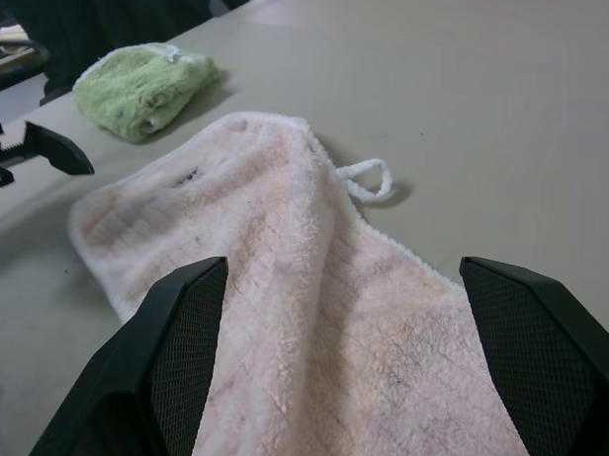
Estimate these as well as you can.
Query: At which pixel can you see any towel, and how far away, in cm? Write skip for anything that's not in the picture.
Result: (328, 327), 21.2 cm
